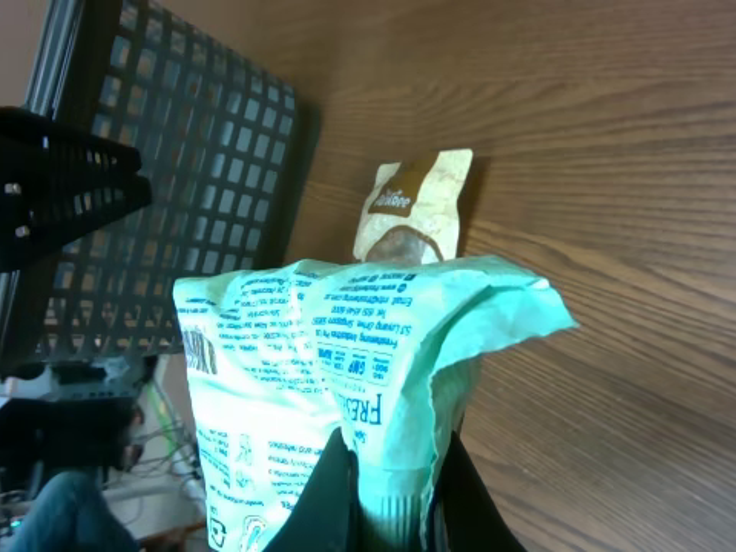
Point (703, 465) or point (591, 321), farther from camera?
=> Point (591, 321).
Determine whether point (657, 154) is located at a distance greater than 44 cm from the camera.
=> No.
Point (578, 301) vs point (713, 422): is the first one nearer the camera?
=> No.
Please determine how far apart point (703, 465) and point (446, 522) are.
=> ~27.5 cm.
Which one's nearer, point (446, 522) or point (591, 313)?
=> Point (446, 522).
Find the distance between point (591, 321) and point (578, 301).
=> ~1.6 cm.
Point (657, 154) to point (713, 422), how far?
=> ~16.7 cm.
